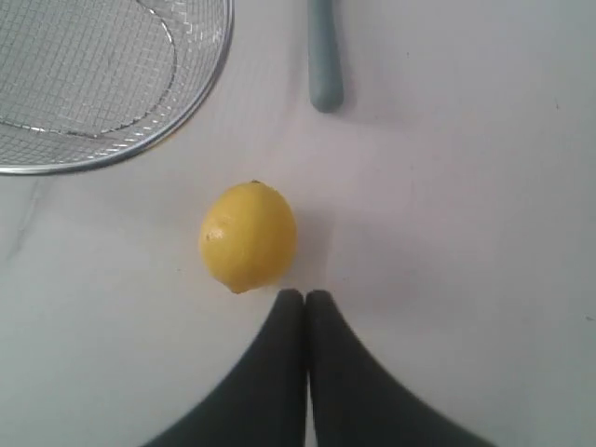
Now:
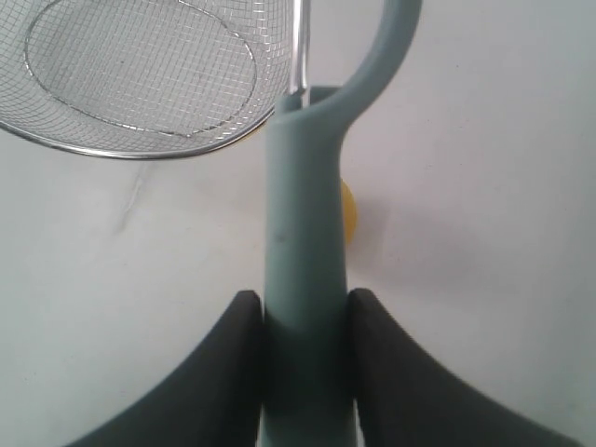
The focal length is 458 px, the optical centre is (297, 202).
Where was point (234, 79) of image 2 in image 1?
[149, 66]
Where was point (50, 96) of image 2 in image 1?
out of view
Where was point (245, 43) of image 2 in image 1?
[162, 22]
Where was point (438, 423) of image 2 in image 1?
on the gripper
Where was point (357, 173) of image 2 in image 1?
[297, 179]
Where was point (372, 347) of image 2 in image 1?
on the gripper
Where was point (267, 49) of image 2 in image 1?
[188, 30]
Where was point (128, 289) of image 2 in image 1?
[26, 325]
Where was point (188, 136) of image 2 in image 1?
[95, 137]
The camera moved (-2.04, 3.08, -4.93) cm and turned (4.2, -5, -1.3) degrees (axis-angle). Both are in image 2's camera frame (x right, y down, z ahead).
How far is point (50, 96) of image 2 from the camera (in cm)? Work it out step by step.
Same point in image 1: out of view, so can't triangulate
Depth by eye ≈ 40.0 cm
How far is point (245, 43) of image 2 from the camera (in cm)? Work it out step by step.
Same point in image 1: (162, 22)
Lens distortion: small
With the camera's turn undone = (162, 22) rotated by (-4.2, 5, 1.3) degrees = (211, 61)
Parallax in x = 211 - 245 = -34 px
Pixels from centre = 211 - 297 = -86 px
Depth = (focal length · move right - pixels from centre · move ahead) / parallax = (458 · (-2.04) - (-86) · (-4.93)) / (-34) = (-934.32 - 423.98) / (-34) = -1358.3 / (-34) = 39.9 cm
